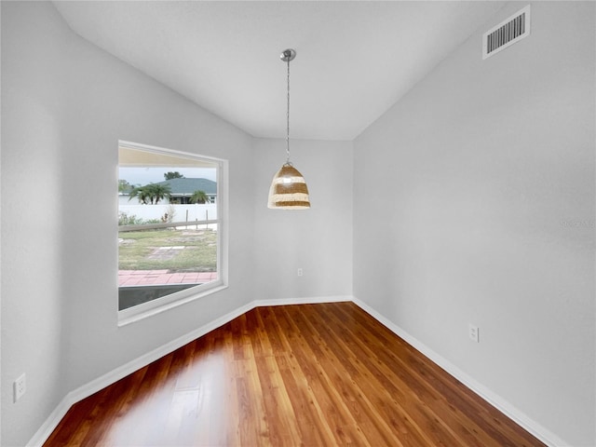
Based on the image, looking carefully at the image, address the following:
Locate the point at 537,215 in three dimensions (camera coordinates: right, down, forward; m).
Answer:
(1.58, -0.05, 1.77)

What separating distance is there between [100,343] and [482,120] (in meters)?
3.54

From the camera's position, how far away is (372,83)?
2877 mm

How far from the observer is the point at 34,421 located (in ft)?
5.25

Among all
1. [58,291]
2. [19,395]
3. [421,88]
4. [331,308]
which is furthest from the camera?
[331,308]

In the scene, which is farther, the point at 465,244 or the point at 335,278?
the point at 335,278

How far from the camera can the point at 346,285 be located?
4.40 meters

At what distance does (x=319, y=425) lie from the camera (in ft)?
5.94

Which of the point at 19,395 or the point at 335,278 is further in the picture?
the point at 335,278

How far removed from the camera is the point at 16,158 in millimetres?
1480

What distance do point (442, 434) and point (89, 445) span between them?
86.9 inches

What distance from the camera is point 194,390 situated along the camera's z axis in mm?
2146

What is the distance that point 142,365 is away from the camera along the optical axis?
2473 millimetres

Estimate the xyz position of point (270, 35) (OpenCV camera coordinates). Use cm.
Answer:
(-22, -148, 212)

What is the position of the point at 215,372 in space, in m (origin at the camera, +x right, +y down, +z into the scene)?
(-0.74, 1.33, 2.39)

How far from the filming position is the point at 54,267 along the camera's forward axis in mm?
1805

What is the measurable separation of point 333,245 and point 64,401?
135 inches

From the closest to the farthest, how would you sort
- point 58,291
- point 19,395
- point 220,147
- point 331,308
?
point 19,395 → point 58,291 → point 220,147 → point 331,308

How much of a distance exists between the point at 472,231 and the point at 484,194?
1.06 ft

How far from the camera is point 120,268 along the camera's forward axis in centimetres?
244

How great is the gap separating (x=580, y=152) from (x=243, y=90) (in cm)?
274

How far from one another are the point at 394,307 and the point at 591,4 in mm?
2923

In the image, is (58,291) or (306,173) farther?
(306,173)
